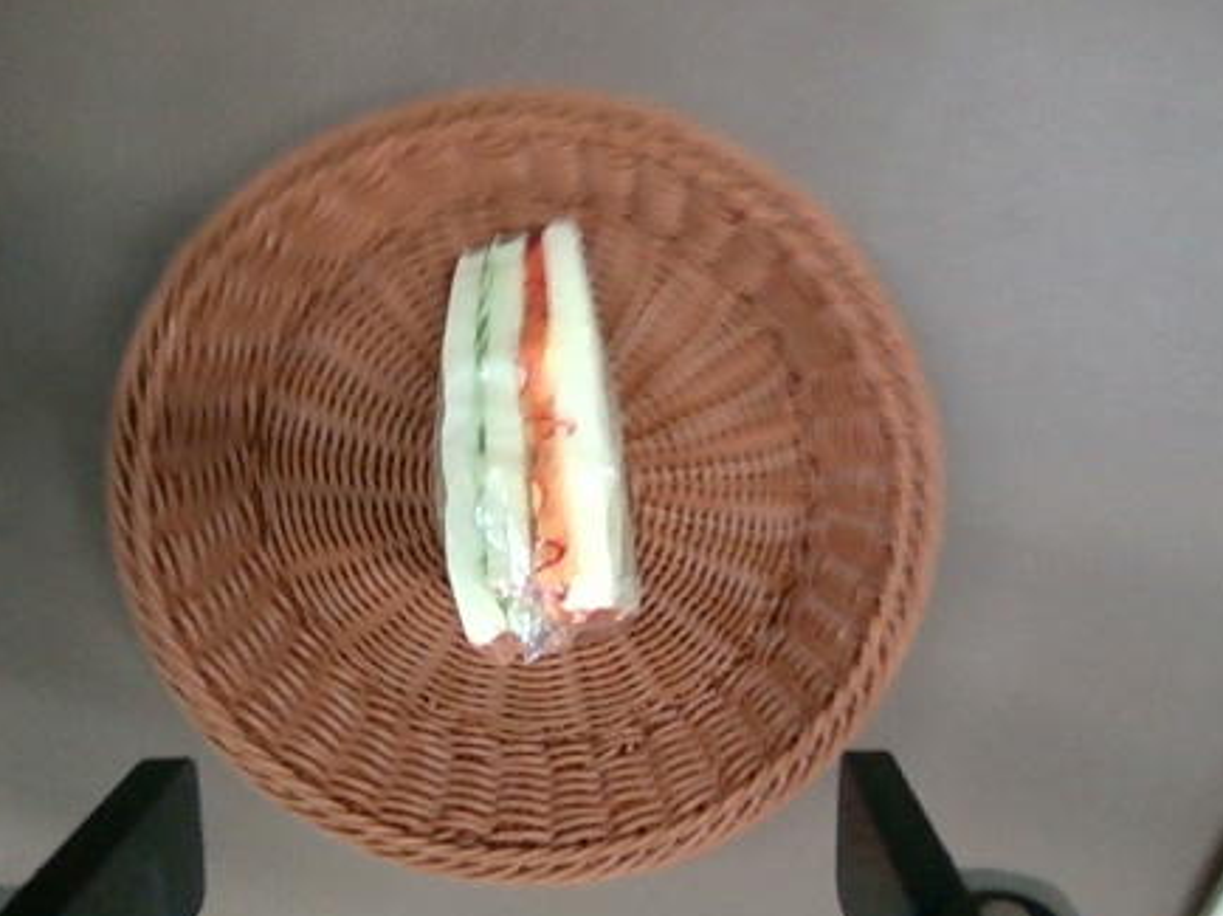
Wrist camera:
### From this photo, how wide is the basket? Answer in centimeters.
approximately 29.2cm

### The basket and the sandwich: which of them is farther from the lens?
the basket

